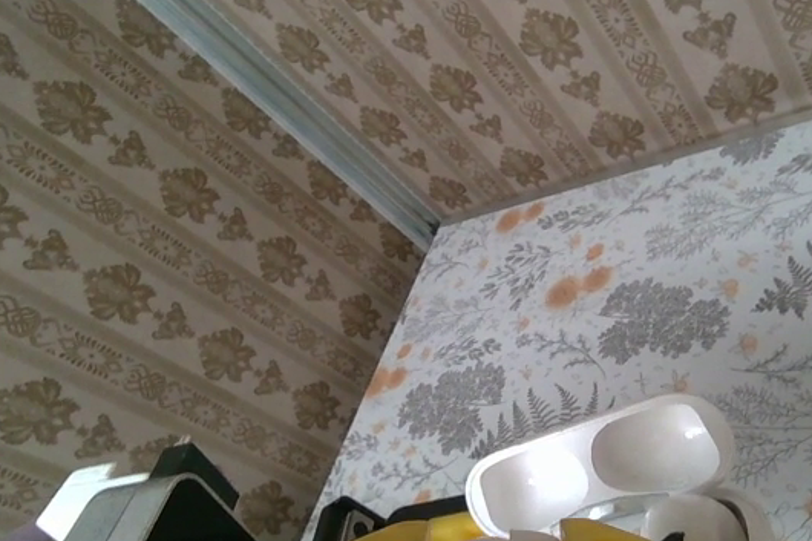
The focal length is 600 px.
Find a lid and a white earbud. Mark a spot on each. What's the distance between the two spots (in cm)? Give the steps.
Lid: at (668, 443), depth ~ 12.1 cm
White earbud: at (694, 524), depth ~ 10.8 cm
Gap across the image ~ 1.2 cm
Depth gap = 12.1 - 10.8 = 1.3 cm
Distance = sqrt(gap across the image**2 + depth gap**2) = sqrt(1.2**2 + 1.3**2) = 1.8 cm
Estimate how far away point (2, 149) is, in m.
0.58
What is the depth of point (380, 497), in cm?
63.5
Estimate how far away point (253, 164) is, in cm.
76.3
